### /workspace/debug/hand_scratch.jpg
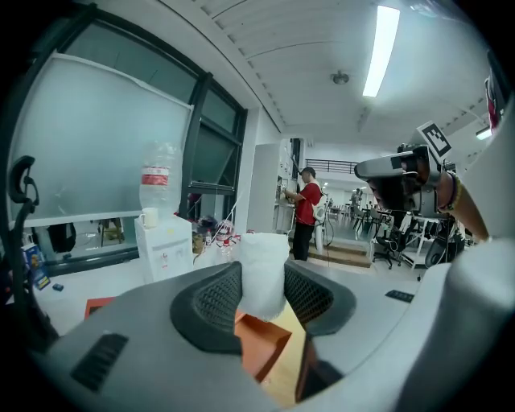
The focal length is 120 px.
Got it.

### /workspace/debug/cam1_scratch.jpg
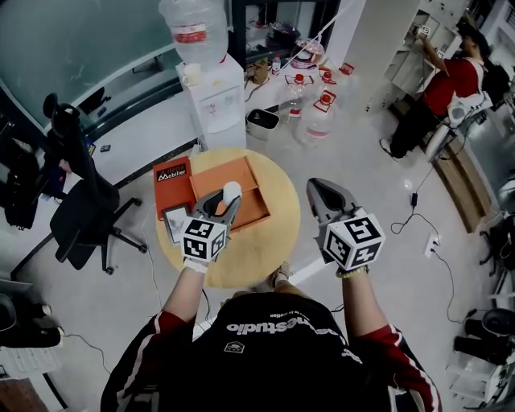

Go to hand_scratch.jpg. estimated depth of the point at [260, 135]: 2.0 meters.
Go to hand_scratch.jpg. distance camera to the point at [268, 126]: 2.2 meters.
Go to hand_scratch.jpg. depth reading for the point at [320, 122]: 2.3 meters.
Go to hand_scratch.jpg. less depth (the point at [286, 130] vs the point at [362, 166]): The point at [362, 166].
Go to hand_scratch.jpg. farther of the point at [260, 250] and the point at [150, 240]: The point at [150, 240].
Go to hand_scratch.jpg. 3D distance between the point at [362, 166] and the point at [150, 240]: 0.8 meters.
